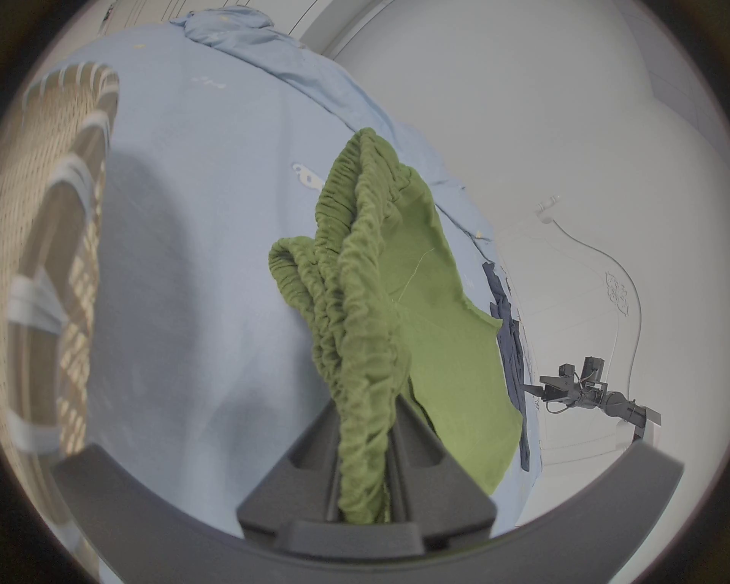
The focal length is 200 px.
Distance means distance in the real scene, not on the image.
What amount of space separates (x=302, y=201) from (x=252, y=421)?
0.585 ft

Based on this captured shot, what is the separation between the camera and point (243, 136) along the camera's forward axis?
148 millimetres

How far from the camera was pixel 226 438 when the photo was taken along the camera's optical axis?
0.072m

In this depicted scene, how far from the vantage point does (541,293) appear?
82.1 centimetres

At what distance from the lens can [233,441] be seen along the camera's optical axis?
7.4cm

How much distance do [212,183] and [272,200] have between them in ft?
0.166

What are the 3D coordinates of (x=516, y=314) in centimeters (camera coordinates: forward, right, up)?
(86.3, 78.8, -11.7)

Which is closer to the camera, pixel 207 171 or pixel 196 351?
pixel 196 351

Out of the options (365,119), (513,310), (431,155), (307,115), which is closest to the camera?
(307,115)

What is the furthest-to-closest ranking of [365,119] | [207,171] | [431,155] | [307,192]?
[431,155] > [365,119] > [307,192] > [207,171]

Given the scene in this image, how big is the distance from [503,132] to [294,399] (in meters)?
1.749

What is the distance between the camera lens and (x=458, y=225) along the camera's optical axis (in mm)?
599

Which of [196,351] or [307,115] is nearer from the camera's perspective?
[196,351]

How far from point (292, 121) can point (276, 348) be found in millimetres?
303

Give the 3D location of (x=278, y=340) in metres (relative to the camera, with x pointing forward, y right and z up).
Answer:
(0.114, -0.053, -0.030)

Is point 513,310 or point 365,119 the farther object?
point 513,310

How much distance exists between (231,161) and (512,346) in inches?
29.52

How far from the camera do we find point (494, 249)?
29.57 inches

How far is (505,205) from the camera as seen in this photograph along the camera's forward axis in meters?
1.191

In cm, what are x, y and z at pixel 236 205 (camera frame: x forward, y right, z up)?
(12.3, -9.6, 6.5)

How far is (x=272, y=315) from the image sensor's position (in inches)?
4.60

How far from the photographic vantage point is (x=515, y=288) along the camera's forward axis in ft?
3.138

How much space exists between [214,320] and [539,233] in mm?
1443
